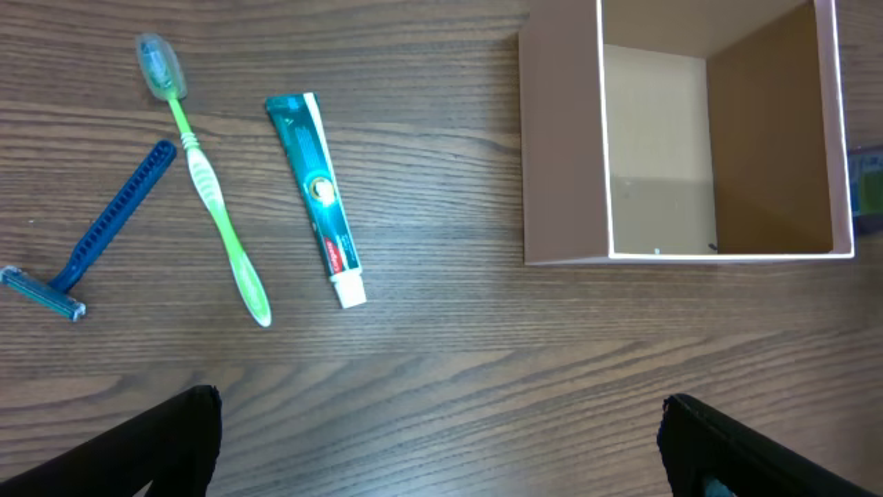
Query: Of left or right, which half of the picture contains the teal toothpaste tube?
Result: Left
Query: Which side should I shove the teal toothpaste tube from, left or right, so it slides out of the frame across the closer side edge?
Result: Right
